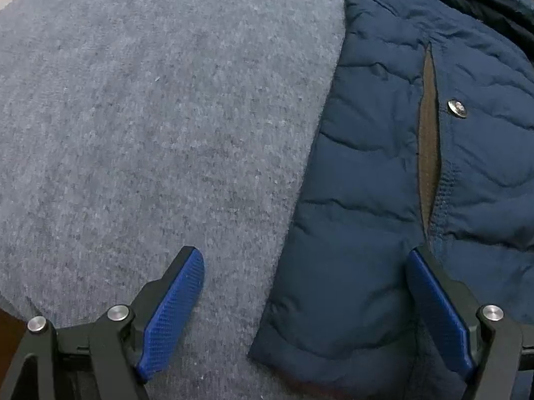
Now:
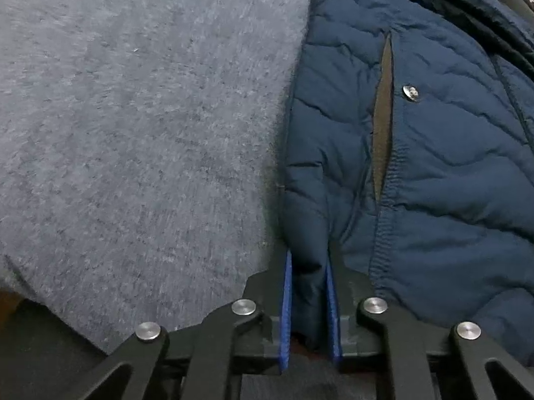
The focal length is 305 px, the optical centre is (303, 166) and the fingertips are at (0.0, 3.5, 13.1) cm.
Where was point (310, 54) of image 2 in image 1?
[342, 78]
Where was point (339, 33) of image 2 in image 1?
[373, 51]
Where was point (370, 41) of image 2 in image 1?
[409, 55]
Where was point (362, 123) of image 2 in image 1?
[405, 146]
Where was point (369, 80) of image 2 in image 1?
[410, 97]
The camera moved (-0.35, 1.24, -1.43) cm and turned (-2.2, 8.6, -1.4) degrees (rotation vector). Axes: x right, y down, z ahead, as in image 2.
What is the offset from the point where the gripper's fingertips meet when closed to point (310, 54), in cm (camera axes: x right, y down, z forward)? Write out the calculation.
In image 1: (342, 78)
Lens distortion: too large to triangulate
Depth by eye ~ 17.8 cm
Right of the camera ~ 0.4 cm
Down from the camera ~ -6.9 cm
From the fingertips = (right, down, depth) - fingertips = (0.4, -6.9, 17.8) - (0.0, 3.5, 13.1) = (0.4, -10.4, 4.7) cm
Between the fingers? no
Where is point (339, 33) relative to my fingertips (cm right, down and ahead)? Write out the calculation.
In image 1: (373, 51)
Lens distortion: small
Corrected for the turn = (373, 51) rotated by (2.2, -8.6, 1.4) degrees = (330, 41)
Shift in x = 330 - 339 = -9 px, too small to triangulate
Depth by eye ~ 19.4 cm
Right of the camera ~ 2.5 cm
Down from the camera ~ -9.1 cm
From the fingertips = (right, down, depth) - fingertips = (2.5, -9.1, 19.4) - (0.0, 3.5, 13.1) = (2.5, -12.6, 6.3) cm
Between the fingers? no
